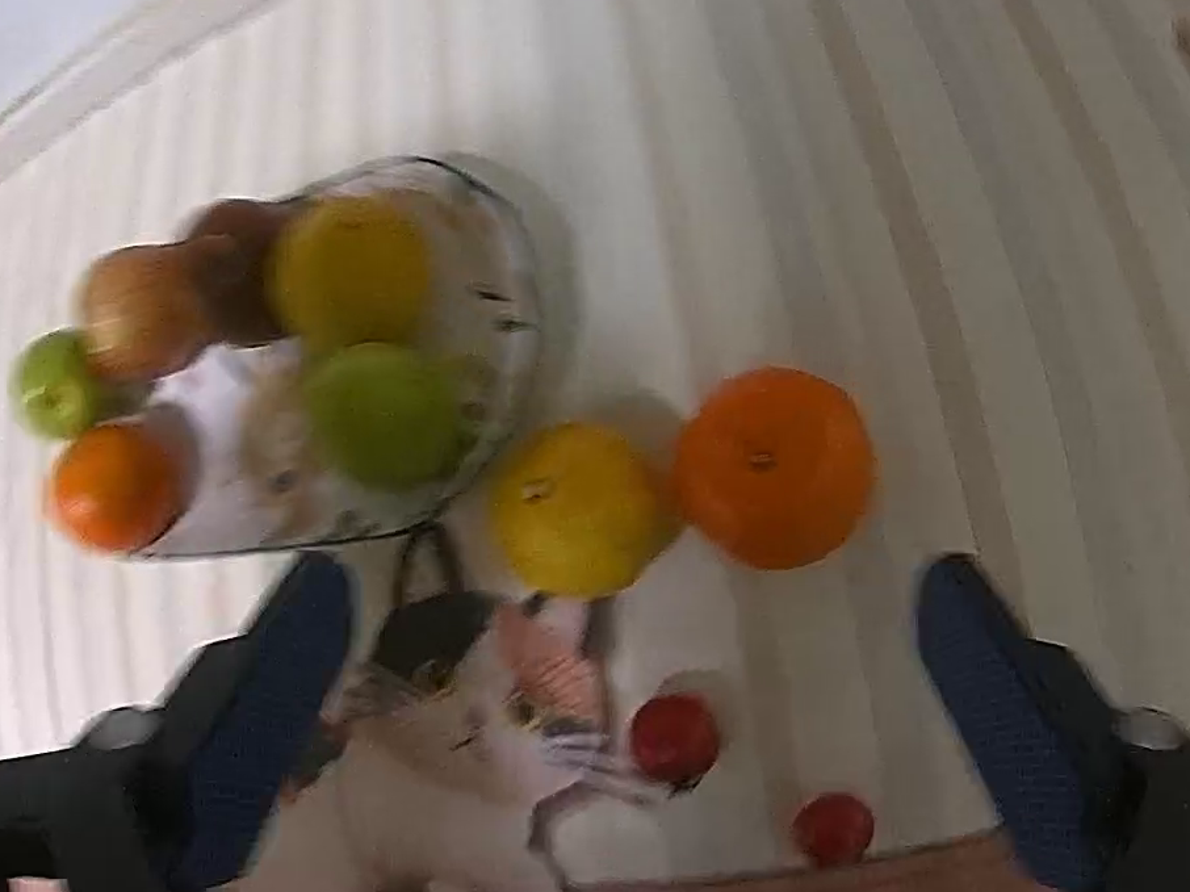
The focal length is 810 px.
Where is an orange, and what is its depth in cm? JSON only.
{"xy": [771, 467], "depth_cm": 23.2}
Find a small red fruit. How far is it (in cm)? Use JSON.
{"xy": [830, 828], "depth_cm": 22.0}
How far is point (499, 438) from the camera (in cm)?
28.4
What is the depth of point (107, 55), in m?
0.428
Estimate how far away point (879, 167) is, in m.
0.296
